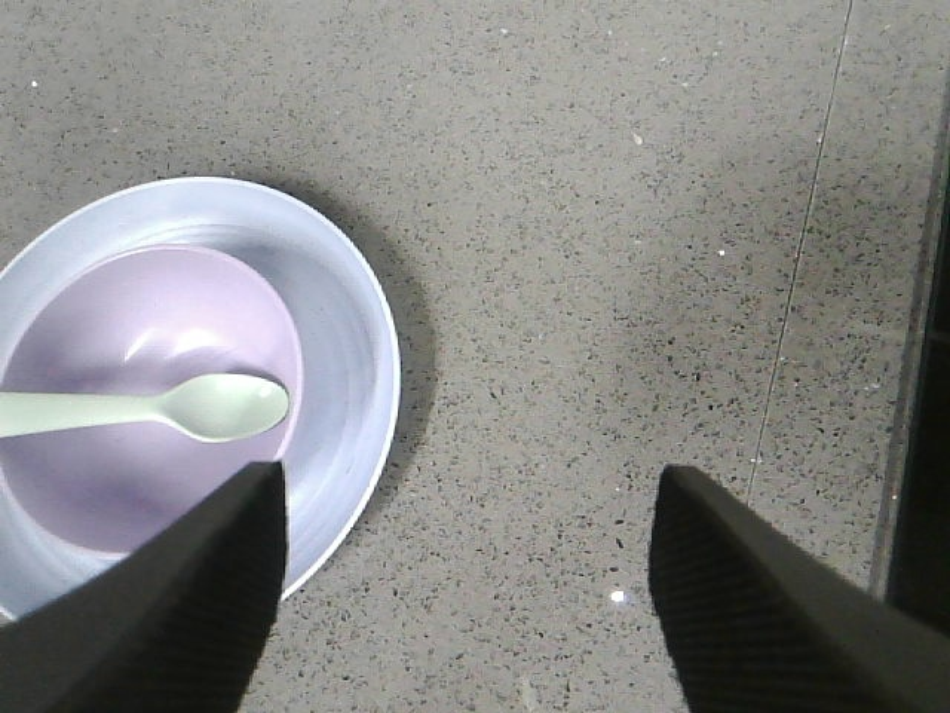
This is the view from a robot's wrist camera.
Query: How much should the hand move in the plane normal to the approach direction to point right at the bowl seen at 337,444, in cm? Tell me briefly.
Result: Go 6.3 cm left and 10.4 cm down.
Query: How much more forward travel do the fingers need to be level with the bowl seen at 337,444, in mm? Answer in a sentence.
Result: In the pointing direction, the distance still to close between the jaws and the bowl seen at 337,444 is 204 mm.
